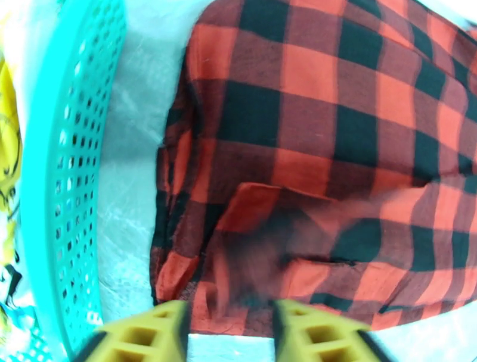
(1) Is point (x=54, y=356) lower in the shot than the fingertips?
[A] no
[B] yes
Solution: [B]
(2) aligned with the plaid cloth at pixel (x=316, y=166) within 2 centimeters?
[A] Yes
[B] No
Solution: [B]
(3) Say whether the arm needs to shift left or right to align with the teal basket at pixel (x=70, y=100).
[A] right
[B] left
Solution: [B]
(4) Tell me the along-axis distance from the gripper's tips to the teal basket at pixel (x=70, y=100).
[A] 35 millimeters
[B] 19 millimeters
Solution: [A]
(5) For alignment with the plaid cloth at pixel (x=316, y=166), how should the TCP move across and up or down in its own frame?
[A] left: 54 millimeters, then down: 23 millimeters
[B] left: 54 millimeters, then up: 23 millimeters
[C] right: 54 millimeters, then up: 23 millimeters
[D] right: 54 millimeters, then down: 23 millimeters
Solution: [C]
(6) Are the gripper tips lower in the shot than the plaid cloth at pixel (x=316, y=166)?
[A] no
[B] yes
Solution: [B]
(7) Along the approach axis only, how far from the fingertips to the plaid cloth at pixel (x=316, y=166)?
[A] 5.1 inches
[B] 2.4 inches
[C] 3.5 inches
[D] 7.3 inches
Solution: [C]
